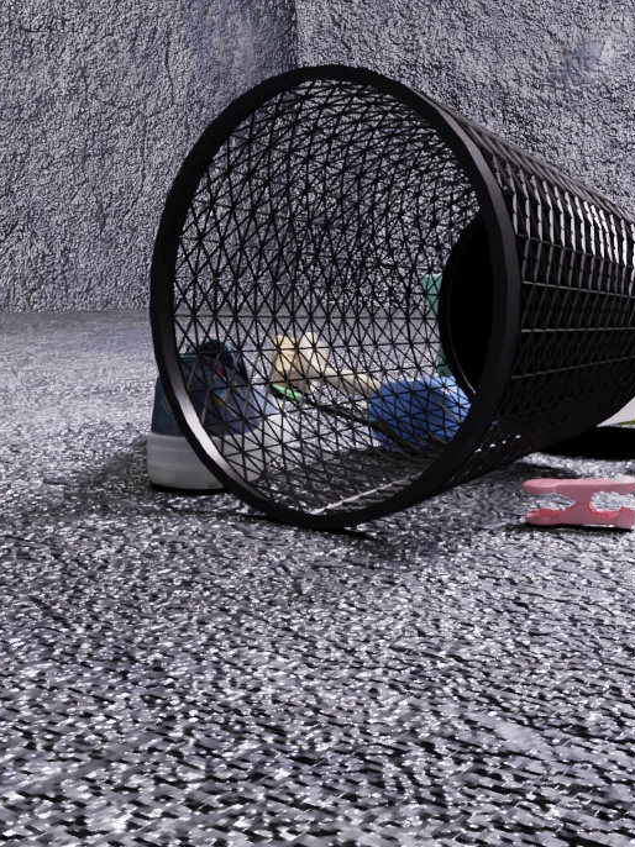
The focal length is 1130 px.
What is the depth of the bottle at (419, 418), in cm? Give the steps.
Endpoints: (368, 412), (468, 412)
Actual span ≈ 7.2 cm
Apparent span = 468 − 368 = 100 px
Depth = focal length × actual span / apparent span = 1130 × 7.2 / 100 = 81.4 cm
